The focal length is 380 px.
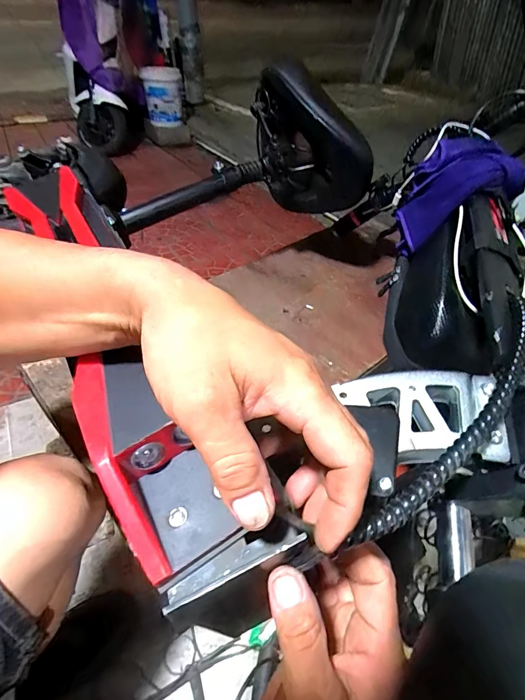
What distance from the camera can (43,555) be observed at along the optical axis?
32.3cm

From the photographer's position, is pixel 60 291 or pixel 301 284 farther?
pixel 301 284

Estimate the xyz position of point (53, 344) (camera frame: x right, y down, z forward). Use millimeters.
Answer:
(-129, -3, 238)

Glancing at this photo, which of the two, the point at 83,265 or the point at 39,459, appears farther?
the point at 39,459

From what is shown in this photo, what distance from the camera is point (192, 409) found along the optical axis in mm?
167

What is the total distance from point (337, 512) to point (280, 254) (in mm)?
686

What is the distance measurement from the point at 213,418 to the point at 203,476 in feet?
0.239

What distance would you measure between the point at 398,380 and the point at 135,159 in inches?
107.97

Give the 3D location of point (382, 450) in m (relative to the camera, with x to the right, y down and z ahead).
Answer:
(0.094, 0.079, 0.291)

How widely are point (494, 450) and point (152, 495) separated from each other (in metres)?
0.252

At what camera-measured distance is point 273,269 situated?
751 millimetres

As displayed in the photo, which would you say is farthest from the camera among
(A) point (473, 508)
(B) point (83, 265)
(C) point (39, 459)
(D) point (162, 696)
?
(D) point (162, 696)

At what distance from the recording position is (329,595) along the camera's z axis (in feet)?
0.934

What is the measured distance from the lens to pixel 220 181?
623mm

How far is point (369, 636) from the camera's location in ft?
0.726

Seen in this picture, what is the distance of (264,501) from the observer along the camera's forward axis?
0.583 ft

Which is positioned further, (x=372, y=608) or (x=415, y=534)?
(x=415, y=534)

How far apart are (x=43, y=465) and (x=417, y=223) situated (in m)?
0.513

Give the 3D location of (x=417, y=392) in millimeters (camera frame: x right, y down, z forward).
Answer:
(136, 37, 323)

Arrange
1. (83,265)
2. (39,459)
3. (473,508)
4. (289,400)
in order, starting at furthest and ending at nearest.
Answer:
(39,459), (473,508), (83,265), (289,400)

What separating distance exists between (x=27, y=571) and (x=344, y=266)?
70.4 cm

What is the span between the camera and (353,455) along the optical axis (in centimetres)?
17.6

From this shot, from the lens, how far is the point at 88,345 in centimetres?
23.4
